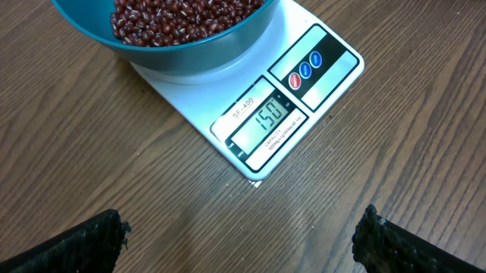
Lining my fingers up with the display located at (267,116) takes a sideways move of 2 cm right.
